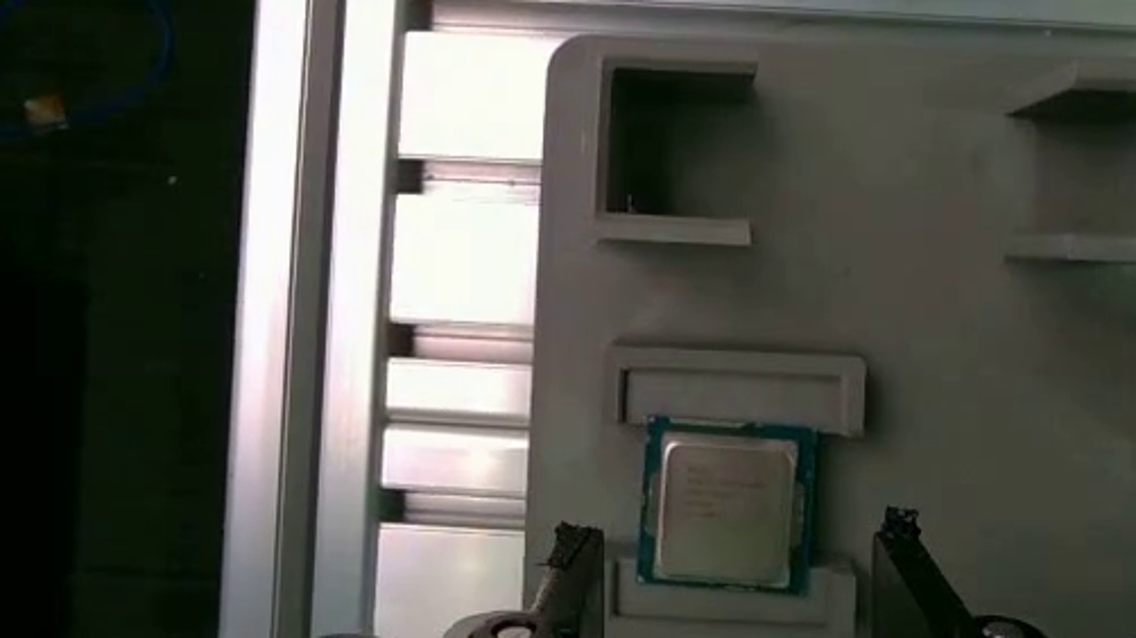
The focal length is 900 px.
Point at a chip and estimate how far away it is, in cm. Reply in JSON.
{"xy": [725, 487], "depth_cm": 19.4}
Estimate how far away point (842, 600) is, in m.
0.196
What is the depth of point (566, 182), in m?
0.212
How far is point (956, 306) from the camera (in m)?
0.208
